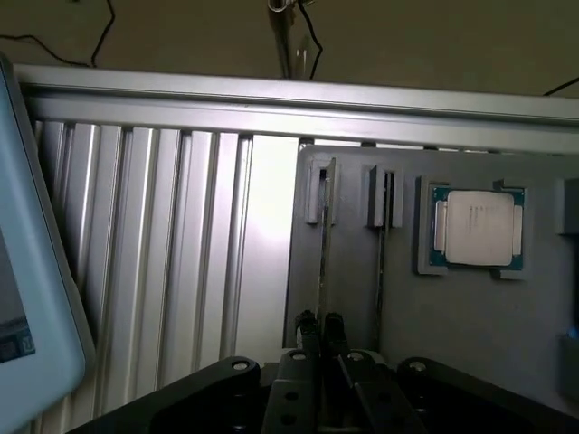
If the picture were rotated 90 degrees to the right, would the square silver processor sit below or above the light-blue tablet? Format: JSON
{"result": "below"}
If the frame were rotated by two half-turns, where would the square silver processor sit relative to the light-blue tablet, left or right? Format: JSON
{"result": "right"}
